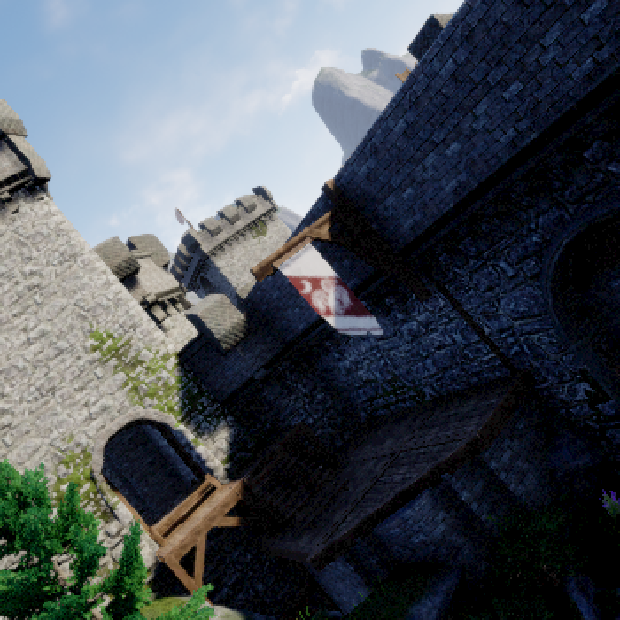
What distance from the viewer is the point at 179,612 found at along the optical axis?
13472 millimetres

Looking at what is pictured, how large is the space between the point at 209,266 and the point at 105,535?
138 feet

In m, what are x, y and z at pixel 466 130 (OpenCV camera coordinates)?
(3.09, -3.56, 10.80)

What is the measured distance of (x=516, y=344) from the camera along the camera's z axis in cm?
1425

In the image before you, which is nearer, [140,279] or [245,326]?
[245,326]

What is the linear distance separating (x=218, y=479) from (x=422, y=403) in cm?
810

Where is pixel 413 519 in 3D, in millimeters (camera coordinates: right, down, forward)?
(2464, 4881, 13674)

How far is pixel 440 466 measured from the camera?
13711 millimetres

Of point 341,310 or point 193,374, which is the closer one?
point 341,310

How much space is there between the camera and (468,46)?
9.70 m

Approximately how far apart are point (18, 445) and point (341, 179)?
14.3 metres

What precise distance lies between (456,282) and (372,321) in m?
2.61

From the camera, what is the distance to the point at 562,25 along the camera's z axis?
838cm

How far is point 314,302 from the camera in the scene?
13192mm

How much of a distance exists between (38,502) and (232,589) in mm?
9444

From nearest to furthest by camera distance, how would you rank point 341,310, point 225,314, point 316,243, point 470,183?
point 470,183 → point 341,310 → point 316,243 → point 225,314

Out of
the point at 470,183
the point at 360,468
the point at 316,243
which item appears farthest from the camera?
the point at 360,468

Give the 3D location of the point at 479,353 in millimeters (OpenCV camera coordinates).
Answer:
(4645, 1136, 15460)

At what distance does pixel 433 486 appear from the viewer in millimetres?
13841

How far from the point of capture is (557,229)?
1132cm

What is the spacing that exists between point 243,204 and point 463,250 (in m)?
50.1

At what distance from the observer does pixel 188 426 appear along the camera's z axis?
72.0ft

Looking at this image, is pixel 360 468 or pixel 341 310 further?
pixel 360 468
